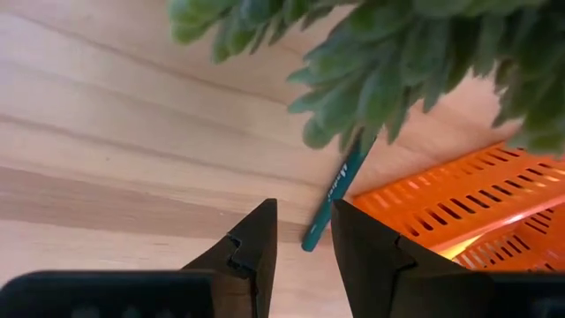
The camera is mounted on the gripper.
delta to the teal pen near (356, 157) (gripper frame) = right 30 millimeters / up 3 millimeters / forward 48 millimeters
the orange bin near (448, 204) sideways correction = right 72 millimeters
forward distance from fingertips along the tool axis to the orange bin near (448, 204) = 28 millimeters
